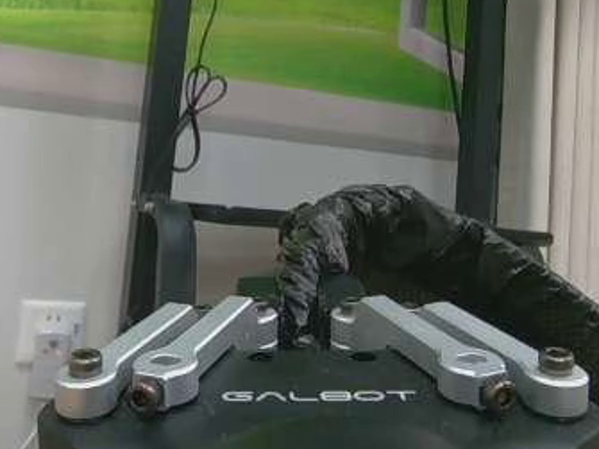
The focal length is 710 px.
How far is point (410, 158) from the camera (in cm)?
118.5
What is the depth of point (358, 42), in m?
1.159
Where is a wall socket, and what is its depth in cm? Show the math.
Pixel: (40, 315)
Endpoints: (18, 331), (82, 334)
Apparent size = sqrt((82 - 18)^2 + (334 - 331)^2) = 64 px
True size ≈ 8.3 cm
Depth = focal length * true size / apparent size = 710 * 8.3 / 64 = 92.1 cm
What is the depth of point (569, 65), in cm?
114.3
